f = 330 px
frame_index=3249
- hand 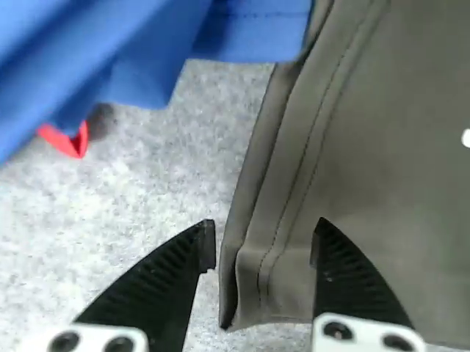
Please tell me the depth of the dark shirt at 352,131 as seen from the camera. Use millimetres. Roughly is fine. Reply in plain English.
Roughly 122mm.
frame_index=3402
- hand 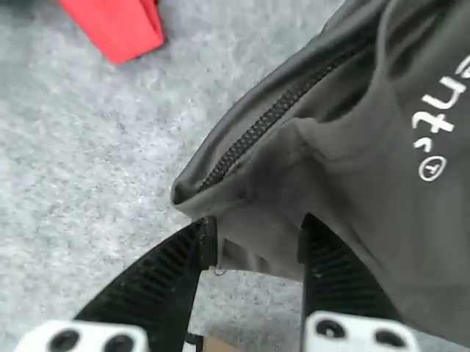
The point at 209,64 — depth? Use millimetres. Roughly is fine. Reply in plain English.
The depth is 130mm.
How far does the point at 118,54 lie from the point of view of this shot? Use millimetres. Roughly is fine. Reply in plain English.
Roughly 119mm.
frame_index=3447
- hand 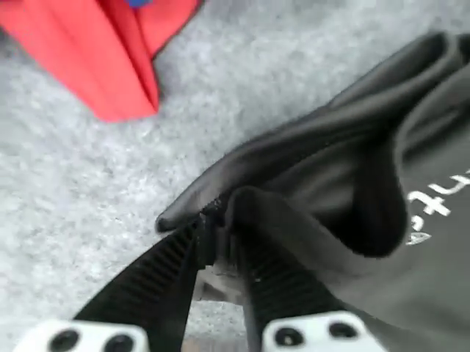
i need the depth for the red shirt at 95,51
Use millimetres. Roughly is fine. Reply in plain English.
Maybe 101mm.
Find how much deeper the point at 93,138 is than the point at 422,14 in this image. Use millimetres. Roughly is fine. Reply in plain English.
Around 28mm deeper.
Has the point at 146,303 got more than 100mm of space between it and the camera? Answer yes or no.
no
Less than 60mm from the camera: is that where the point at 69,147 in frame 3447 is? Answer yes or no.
no
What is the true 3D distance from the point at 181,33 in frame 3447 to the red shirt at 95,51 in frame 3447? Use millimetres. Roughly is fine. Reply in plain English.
It's about 27mm.
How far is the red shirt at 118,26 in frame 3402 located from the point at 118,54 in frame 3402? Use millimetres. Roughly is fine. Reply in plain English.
9mm
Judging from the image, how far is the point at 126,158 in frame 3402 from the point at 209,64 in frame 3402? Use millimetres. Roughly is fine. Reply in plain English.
That's roughly 54mm.
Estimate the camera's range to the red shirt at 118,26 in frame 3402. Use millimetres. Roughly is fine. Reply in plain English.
Maybe 115mm.
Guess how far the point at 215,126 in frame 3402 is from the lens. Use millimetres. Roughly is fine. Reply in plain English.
About 136mm from the camera.
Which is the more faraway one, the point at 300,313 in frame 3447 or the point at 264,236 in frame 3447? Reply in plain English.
It's the point at 264,236 in frame 3447.
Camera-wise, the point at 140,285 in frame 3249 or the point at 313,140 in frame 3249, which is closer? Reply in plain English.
The point at 140,285 in frame 3249 is in front.
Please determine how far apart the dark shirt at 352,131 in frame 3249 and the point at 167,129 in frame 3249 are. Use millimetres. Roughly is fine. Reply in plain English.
approx 68mm
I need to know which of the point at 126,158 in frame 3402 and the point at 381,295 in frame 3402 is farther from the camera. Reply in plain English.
It would be the point at 126,158 in frame 3402.
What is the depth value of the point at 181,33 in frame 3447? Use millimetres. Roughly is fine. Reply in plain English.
Maybe 105mm.
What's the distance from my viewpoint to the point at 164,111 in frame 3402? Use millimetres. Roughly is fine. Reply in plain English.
About 137mm from the camera.
